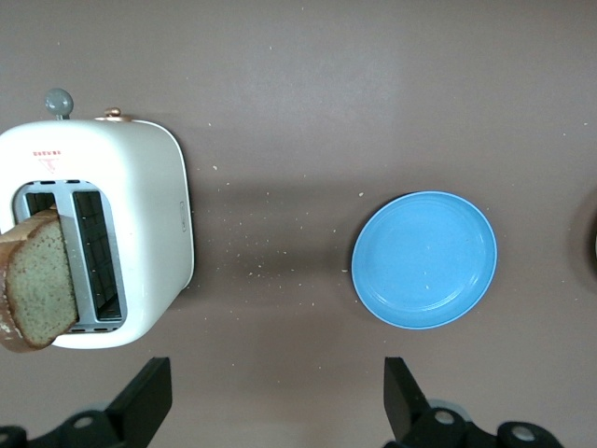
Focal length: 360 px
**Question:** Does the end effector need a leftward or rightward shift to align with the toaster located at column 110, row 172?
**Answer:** left

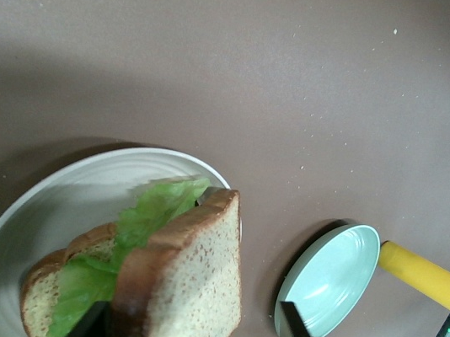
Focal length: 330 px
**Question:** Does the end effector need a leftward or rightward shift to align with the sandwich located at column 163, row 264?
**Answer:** left

